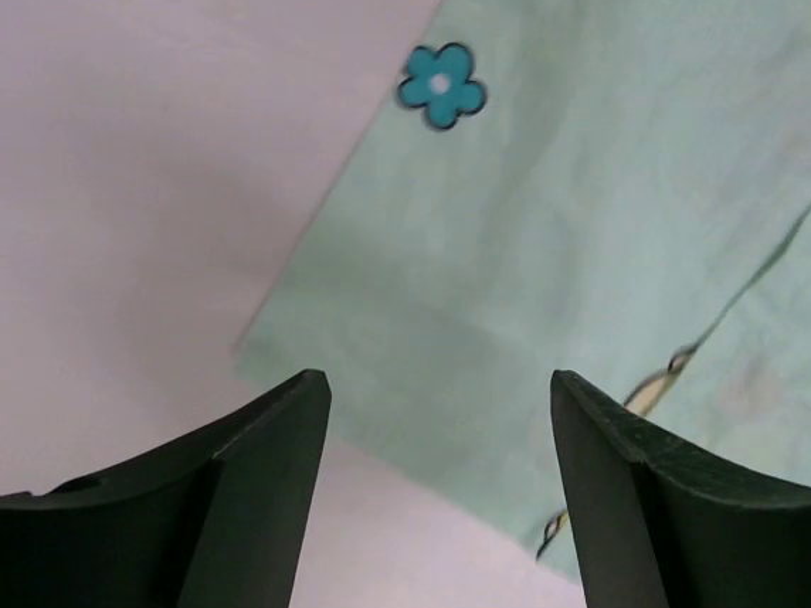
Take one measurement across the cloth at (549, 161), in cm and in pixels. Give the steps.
True span ≈ 12.8 cm
Edge pixels: (404, 71), (746, 284)
Apparent span = √((746 − 404)² + (284 − 71)²) = 403 px
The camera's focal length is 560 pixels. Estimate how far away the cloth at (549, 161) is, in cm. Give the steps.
Distance = focal length × true span / apparent span = 560 × 12.8 / 403 = 17.8 cm
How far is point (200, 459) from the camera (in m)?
0.085
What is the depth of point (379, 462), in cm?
19.7
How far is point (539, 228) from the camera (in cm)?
17.6
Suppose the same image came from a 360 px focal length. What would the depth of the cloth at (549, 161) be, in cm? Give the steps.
Distance = focal length × true span / apparent span = 360 × 12.8 / 403 = 11.4 cm
